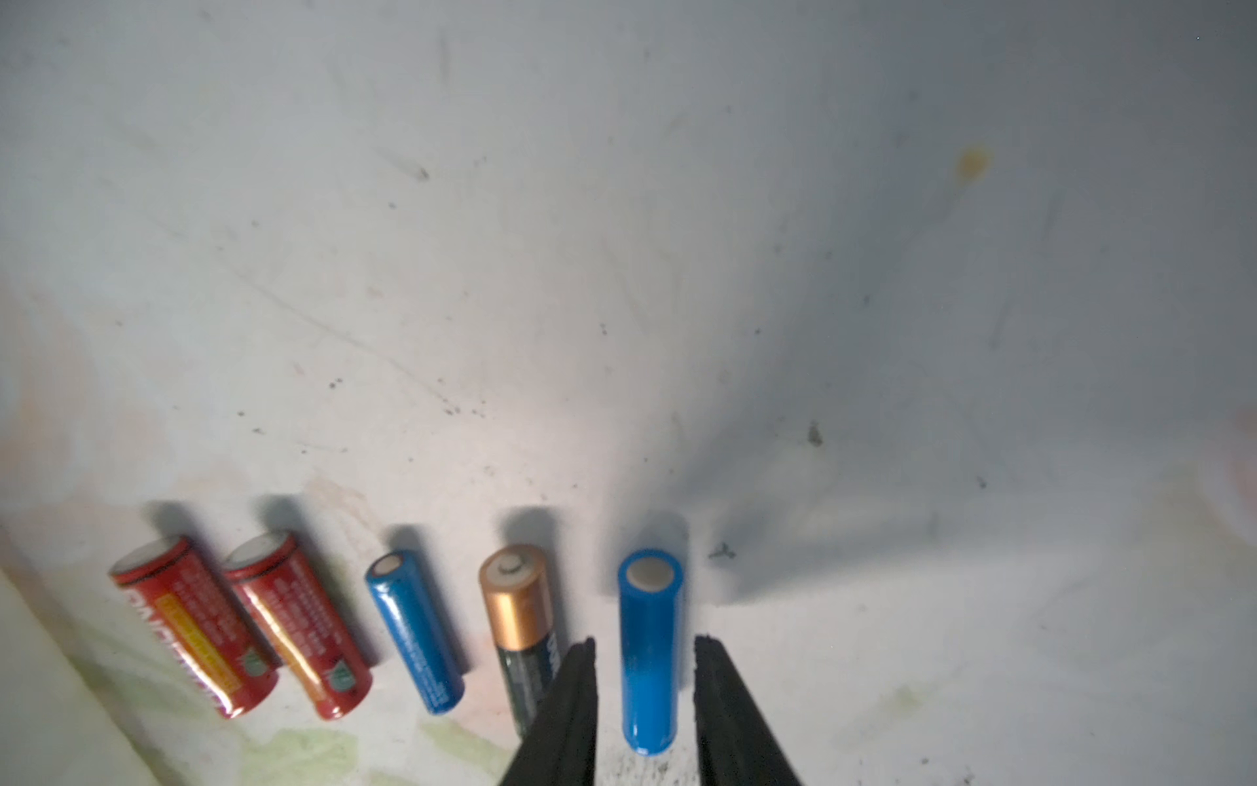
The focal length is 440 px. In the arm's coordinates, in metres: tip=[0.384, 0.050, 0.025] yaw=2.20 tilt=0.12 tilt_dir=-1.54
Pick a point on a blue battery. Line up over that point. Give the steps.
Blue battery: at (650, 653)
Spot straight below the gripper: (633, 649)
Offset right in the picture ≈ 0.004 m
Offset up in the picture ≈ 0.000 m
Picture right, in the arm's axes = (cos(yaw), sin(yaw)) = (cos(2.20), sin(2.20)) = (-0.589, 0.808)
Picture up, in the arm's axes = (-sin(yaw), cos(yaw)) = (-0.808, -0.589)
Move = offset right × picture right + offset up × picture up = 0.004 × (-0.589, 0.808) + 0.000 × (-0.808, -0.589) = (-0.002, 0.003) m
Target = tip + move = (0.384, 0.050) + (-0.002, 0.003) = (0.382, 0.053) m
Length of the move = √((-0.002)² + 0.003²) = 0.004 m
Lined up already (within 0.02 m)? 0.004 < 0.02, so yes
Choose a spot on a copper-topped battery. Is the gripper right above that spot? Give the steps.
Copper-topped battery: at (519, 612)
Spot straight below the gripper: (633, 649)
Offset right in the picture ≈ -0.024 m
Offset up in the picture ≈ 0.009 m
Picture right, in the arm's axes = (cos(yaw), sin(yaw)) = (cos(2.20), sin(2.20)) = (-0.589, 0.808)
Picture up, in the arm's axes = (-sin(yaw), cos(yaw)) = (-0.808, -0.589)
Move = offset right × picture right + offset up × picture up = -0.024 × (-0.589, 0.808) + 0.009 × (-0.808, -0.589) = (0.007, -0.025) m
Target = tip + move = (0.384, 0.050) + (0.007, -0.025) = (0.391, 0.025) m
Length of the move = √(0.007² + (-0.025)²) = 0.026 m
Lined up (within 0.02 m)? 0.026 ≥ 0.02, so no
